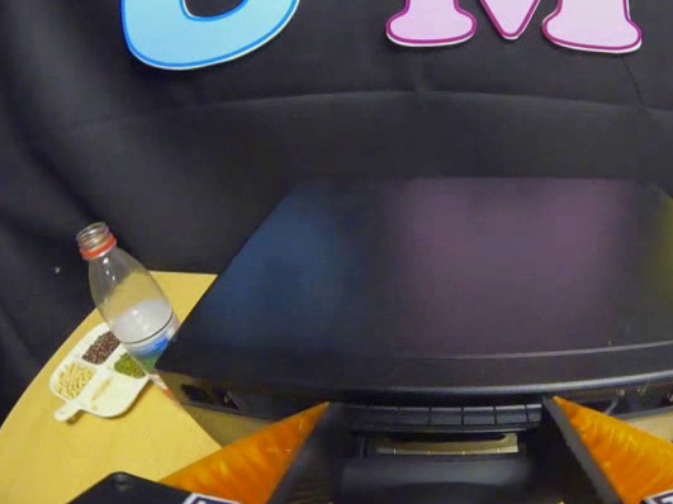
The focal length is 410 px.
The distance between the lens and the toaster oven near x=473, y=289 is 19 cm.
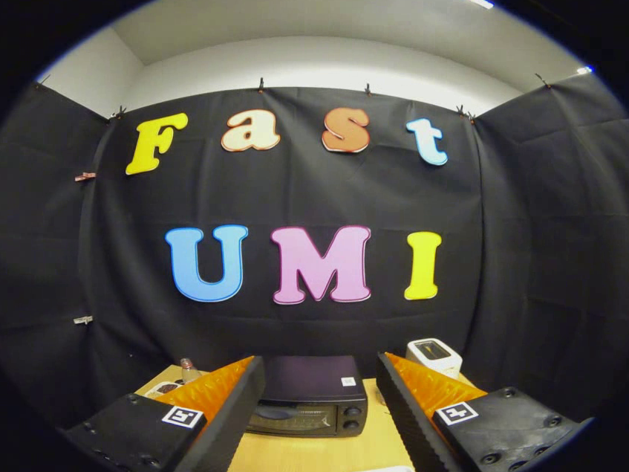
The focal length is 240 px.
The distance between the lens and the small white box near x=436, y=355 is 61 cm.
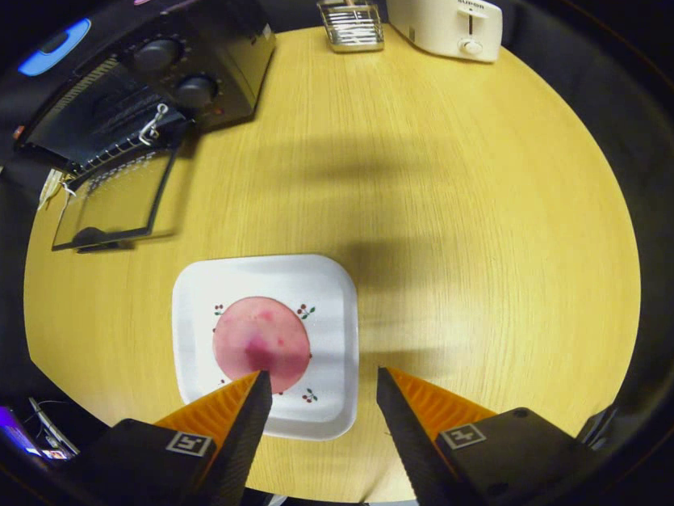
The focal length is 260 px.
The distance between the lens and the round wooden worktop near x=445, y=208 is 20 cm.
